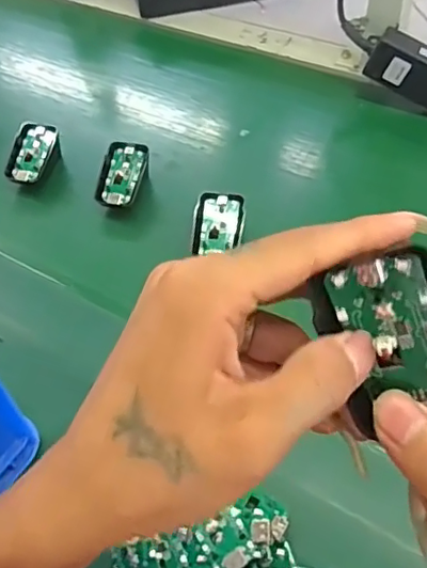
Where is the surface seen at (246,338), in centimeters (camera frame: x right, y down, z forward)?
(1.2, 2.0, 23.3)

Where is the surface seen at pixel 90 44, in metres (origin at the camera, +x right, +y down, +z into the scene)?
(-0.187, -0.364, 0.883)

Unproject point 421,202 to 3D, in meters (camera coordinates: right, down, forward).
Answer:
(0.241, -0.096, 0.704)

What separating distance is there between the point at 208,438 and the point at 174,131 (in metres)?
0.532

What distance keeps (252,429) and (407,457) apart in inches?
2.31

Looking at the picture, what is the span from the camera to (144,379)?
0.192m

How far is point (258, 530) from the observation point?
1.312ft

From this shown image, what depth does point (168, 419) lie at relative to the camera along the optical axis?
0.189 metres

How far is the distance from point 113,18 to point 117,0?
69 mm

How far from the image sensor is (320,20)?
0.770 meters

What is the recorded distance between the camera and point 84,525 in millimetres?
197

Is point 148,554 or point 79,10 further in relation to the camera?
point 79,10

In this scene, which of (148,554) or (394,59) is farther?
(394,59)

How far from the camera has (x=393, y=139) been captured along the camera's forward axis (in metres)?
0.688

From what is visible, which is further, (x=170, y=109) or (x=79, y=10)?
(x=79, y=10)

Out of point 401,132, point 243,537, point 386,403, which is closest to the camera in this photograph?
point 386,403

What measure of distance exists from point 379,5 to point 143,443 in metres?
0.595

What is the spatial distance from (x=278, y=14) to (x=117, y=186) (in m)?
0.386

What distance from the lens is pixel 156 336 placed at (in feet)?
0.626

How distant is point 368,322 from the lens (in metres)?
0.213

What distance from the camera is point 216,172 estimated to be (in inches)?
25.36

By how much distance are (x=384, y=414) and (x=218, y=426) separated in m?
0.063

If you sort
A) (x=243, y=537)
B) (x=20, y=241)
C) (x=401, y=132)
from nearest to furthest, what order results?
(x=243, y=537) < (x=20, y=241) < (x=401, y=132)
